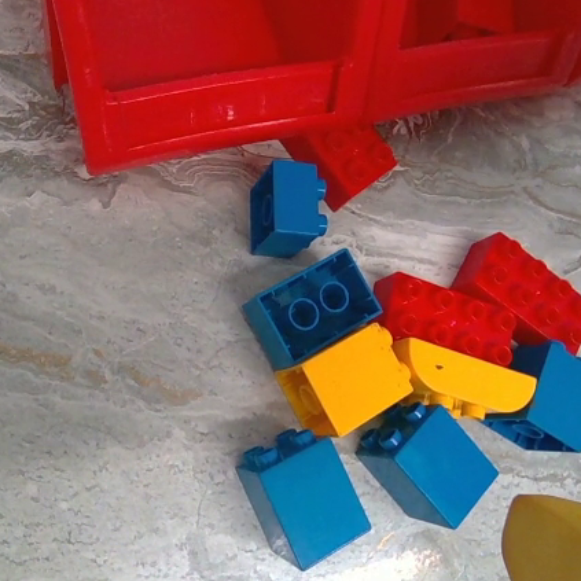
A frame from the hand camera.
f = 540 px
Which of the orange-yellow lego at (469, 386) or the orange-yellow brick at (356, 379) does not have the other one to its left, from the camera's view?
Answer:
The orange-yellow brick.
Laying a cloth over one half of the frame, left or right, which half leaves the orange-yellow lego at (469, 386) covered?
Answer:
Right.
